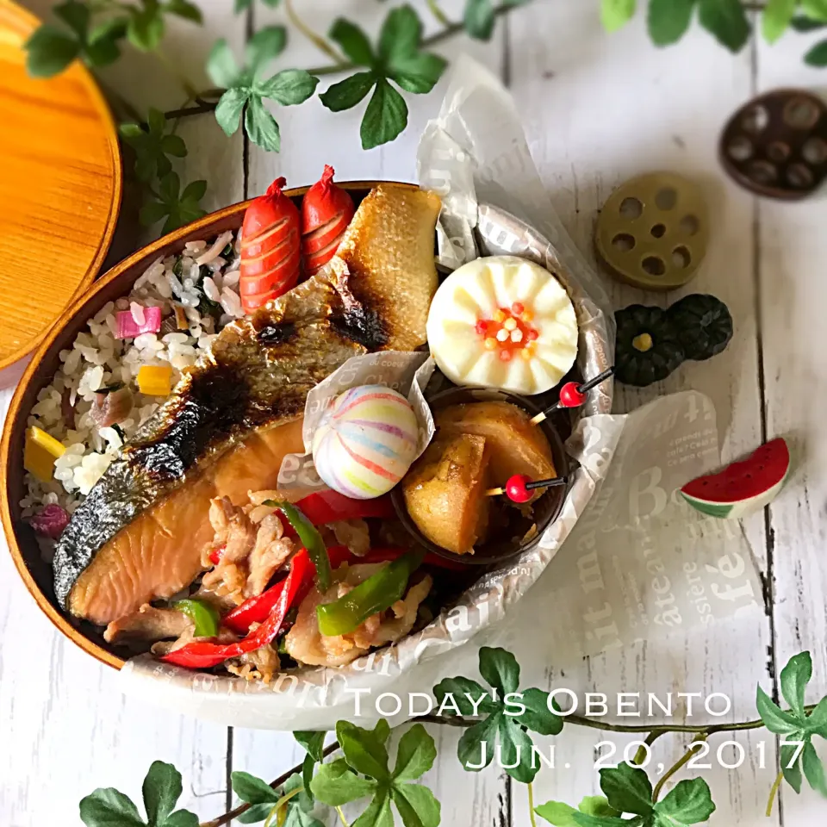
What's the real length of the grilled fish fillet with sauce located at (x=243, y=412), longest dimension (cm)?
Around 15 cm long.
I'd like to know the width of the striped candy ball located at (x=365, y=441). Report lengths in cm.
It's about 3 cm across.
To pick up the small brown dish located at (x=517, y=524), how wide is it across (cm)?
I'd say 5 cm.
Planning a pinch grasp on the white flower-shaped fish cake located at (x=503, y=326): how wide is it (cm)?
4 cm, roughly.
